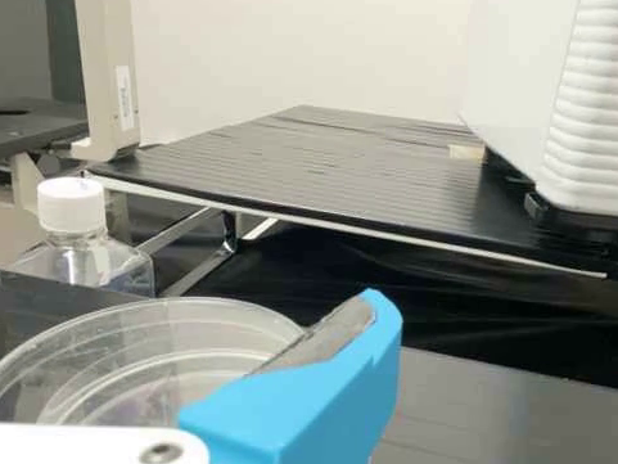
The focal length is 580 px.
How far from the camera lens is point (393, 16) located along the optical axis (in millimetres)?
1042

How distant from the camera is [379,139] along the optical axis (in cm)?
72.9

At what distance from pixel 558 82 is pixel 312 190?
0.210 meters

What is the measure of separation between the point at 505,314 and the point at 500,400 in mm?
467

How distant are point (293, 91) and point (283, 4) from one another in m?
0.157

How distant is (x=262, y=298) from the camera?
2.186ft

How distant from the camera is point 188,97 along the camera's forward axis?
4.025ft

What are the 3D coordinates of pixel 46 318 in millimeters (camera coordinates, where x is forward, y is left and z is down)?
(248, 108, 36)

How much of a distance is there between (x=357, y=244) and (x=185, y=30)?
25.13 inches

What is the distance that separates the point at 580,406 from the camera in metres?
0.206

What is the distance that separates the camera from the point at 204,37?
1.172 metres

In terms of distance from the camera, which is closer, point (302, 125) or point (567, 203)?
point (567, 203)

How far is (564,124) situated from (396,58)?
0.797 m

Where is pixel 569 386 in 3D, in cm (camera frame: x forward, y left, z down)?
(21.8, -10.1, 6.0)

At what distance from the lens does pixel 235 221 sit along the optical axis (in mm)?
816

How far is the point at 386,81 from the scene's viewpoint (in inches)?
42.63

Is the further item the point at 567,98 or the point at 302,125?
the point at 302,125

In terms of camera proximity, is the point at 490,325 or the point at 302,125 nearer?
the point at 490,325

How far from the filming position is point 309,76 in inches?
44.36

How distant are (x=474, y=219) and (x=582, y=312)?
12.15 inches

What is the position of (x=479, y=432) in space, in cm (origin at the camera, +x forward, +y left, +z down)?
(18.9, -5.7, 6.7)

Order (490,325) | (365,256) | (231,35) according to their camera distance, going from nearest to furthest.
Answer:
(490,325) < (365,256) < (231,35)

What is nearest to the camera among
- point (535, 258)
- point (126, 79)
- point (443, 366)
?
point (443, 366)
